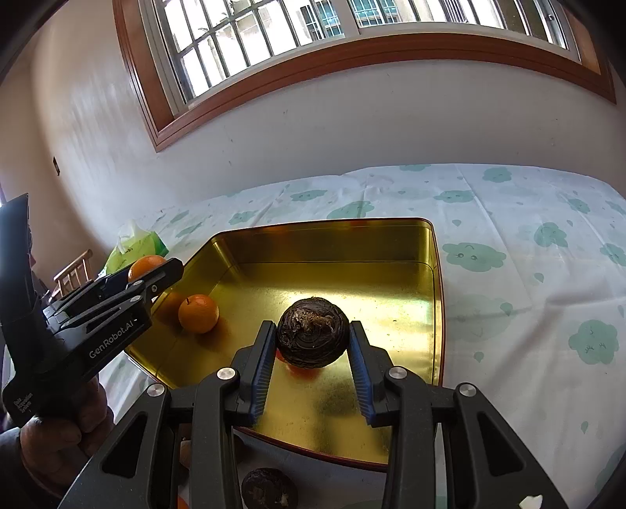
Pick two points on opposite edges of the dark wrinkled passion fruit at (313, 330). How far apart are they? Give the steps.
Actual size: about 3.6 cm
Edges: (313, 296), (313, 367)
Size in the image = 367 - 296 = 71 px
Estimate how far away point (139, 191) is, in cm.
90.1
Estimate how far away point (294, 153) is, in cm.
58.4
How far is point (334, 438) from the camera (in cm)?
11.8
